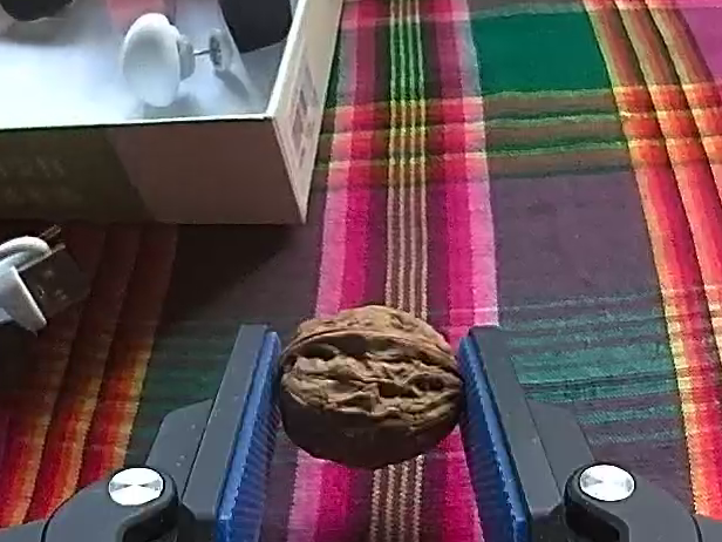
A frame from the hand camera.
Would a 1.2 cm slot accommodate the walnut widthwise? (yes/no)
no
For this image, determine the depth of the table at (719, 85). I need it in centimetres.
18.5
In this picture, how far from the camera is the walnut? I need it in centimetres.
10.4
